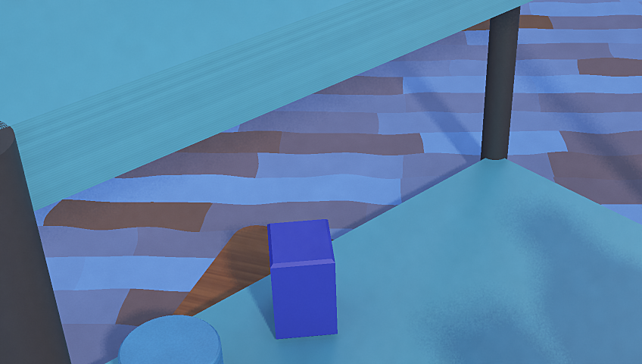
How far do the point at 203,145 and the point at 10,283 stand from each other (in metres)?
0.463

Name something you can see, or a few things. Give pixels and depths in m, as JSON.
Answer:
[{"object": "block", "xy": [303, 278], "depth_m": 0.402}]

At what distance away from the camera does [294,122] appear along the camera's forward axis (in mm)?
624

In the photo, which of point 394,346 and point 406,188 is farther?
point 406,188

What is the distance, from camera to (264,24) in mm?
169

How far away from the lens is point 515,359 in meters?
0.405

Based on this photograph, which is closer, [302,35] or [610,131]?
[302,35]

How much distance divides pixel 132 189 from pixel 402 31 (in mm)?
396

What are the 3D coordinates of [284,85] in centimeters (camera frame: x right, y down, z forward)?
(-0.7, -1.8, 17.4)

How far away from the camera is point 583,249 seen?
0.469m

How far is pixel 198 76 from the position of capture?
0.526 ft

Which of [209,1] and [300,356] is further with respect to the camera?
[300,356]

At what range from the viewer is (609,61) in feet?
2.247

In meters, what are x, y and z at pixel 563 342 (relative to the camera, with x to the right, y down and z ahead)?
(0.108, 0.072, 0.413)

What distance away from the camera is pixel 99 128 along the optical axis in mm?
151

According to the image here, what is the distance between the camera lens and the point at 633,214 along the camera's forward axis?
20.53 inches

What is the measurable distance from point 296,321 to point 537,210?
16.1cm

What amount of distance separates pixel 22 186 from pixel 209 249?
370 mm
